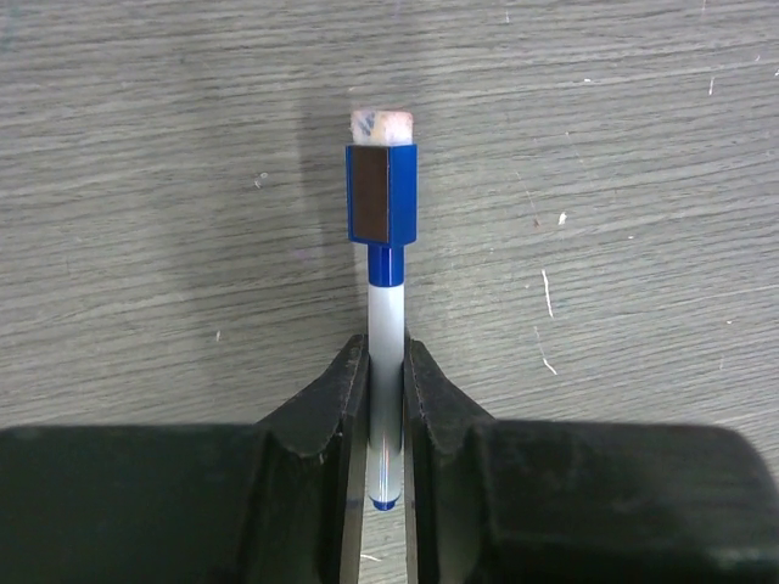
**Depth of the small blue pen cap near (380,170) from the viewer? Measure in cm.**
About 10.2 centimeters

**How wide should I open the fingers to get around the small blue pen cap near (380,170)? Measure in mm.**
About 16 millimeters

